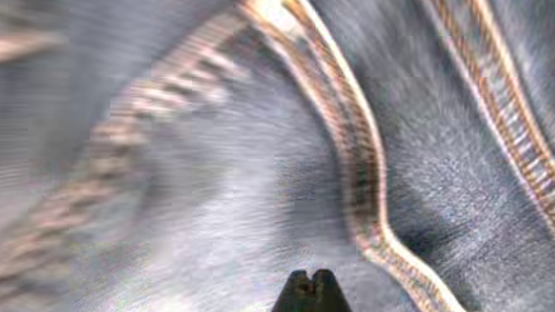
is the spot at pixel [397, 111] further away than 7.7 centimeters from cam
(yes/no) -> Yes.
Which sits in front relative to the camera, the spot at pixel [431, 78] or the spot at pixel [277, 258]? -> The spot at pixel [431, 78].
Could you work out the distance between the spot at pixel [505, 233] and the spot at pixel [419, 50]? Roughly is fine. -> ~7 centimeters.
